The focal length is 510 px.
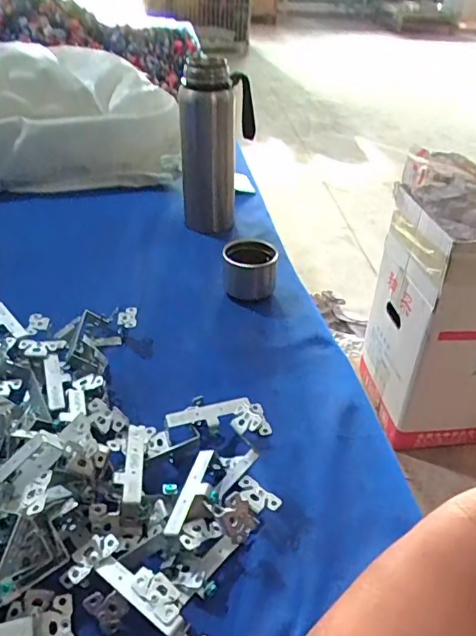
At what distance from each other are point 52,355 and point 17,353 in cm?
2.9

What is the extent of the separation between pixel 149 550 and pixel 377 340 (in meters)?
0.993

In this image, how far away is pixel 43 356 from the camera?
45.5cm

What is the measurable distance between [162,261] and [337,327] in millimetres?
1179

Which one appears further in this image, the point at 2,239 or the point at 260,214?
the point at 260,214

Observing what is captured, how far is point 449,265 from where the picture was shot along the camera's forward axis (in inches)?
35.34

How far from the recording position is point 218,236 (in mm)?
726

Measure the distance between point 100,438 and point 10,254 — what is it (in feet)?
1.333

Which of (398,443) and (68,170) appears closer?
(68,170)

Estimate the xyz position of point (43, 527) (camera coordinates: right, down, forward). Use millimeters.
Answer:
(-121, 130, 316)

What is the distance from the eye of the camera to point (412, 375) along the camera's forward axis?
42.31 inches

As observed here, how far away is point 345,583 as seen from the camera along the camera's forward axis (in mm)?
334

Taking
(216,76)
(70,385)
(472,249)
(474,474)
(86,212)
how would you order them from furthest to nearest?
(474,474), (472,249), (86,212), (216,76), (70,385)

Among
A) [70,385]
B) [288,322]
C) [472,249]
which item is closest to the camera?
[70,385]

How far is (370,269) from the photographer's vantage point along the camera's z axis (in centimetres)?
207.4

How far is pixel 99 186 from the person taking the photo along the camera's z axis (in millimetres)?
858

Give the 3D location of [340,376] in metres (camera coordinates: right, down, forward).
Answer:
(0.100, 0.057, 0.496)

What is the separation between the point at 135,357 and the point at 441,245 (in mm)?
679

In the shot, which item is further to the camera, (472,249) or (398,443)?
(398,443)

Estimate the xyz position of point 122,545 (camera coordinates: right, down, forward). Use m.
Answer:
(-0.078, 0.154, 0.344)

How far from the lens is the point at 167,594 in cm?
29.9

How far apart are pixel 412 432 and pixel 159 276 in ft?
2.587

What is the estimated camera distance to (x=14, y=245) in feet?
2.292
